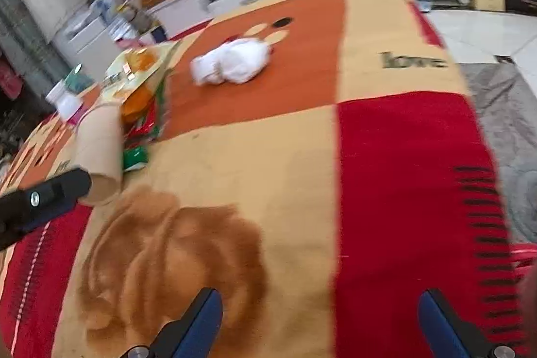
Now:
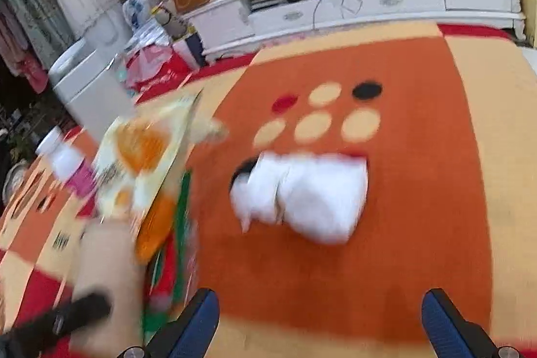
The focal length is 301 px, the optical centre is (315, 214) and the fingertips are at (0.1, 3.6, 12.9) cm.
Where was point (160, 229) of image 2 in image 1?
[142, 103]
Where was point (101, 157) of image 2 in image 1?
[110, 70]
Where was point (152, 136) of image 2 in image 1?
[147, 54]
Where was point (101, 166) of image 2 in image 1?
[109, 75]
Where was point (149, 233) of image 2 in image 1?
[133, 104]
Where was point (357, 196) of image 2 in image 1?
[261, 55]
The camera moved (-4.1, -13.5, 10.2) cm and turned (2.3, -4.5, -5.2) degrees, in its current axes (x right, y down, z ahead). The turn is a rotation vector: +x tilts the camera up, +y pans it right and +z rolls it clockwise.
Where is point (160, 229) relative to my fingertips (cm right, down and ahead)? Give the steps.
In image 1: (142, 103)
Lens distortion: too large to triangulate
Depth ≈ 16.2 cm
Right of the camera ≈ -9.2 cm
Down from the camera ≈ 0.9 cm
From the fingertips = (right, down, depth) − fingertips = (-9.2, 0.9, 16.2) − (0.1, 3.6, 12.9) = (-9.3, -2.7, 3.3) cm
Would the fingertips close on that exact spot? no
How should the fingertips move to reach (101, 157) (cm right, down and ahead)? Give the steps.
In image 1: (110, 70)
Lens distortion: too large to triangulate
Depth ≈ 17.1 cm
Right of the camera ≈ -15.2 cm
Down from the camera ≈ -4.0 cm
From the fingertips = (right, down, depth) − fingertips = (-15.2, -4.0, 17.1) − (0.1, 3.6, 12.9) = (-15.3, -7.6, 4.2) cm
Would the fingertips close on that exact spot? no
